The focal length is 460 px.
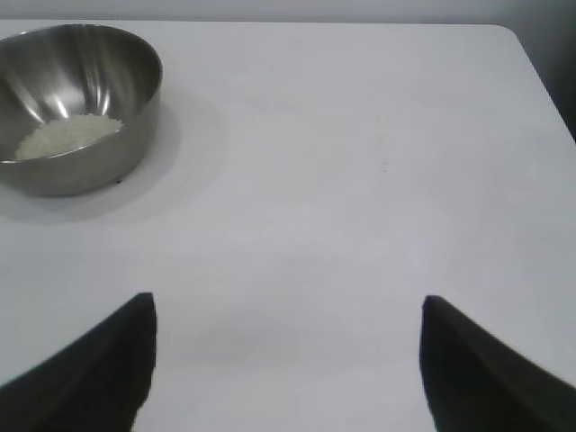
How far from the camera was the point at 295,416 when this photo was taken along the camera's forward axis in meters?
0.305

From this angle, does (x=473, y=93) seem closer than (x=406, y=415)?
No

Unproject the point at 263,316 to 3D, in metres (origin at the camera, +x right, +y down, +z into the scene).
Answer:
(-0.021, 0.084, 0.350)

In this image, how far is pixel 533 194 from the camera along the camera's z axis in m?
0.427

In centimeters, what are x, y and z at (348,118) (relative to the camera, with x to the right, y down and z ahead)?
(6.2, -9.5, 49.9)

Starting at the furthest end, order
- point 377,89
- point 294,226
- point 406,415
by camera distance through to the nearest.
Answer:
point 377,89, point 294,226, point 406,415

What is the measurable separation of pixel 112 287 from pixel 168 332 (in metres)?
0.064

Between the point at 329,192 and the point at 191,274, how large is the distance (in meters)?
0.147

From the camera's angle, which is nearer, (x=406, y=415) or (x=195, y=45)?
(x=406, y=415)

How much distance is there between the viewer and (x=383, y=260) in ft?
1.252

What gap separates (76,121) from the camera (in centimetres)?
48.0

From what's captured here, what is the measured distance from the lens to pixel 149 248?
15.38 inches

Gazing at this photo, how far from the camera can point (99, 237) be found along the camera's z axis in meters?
0.398

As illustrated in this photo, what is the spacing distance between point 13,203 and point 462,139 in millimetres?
435

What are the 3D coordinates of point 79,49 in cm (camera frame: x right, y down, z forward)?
(-21.1, -15.6, 46.5)

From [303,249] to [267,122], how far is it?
0.169 meters

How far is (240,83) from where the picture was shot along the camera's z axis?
541 millimetres

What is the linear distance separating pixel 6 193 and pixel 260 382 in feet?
0.976

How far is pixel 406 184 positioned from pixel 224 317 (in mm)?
210

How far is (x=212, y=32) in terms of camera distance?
24.05 inches

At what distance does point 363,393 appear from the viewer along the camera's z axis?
1.029 ft

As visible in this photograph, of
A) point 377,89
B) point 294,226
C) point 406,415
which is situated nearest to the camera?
point 406,415

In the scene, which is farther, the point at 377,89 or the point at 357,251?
the point at 377,89
